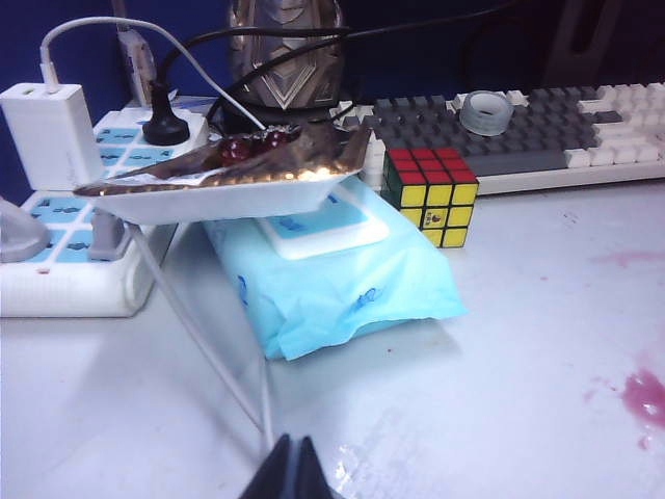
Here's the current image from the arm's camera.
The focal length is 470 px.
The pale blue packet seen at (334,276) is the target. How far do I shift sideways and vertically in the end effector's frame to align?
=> Right: 0.004 m; down: 0.054 m.
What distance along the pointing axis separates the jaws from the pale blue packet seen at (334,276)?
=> About 0.148 m.
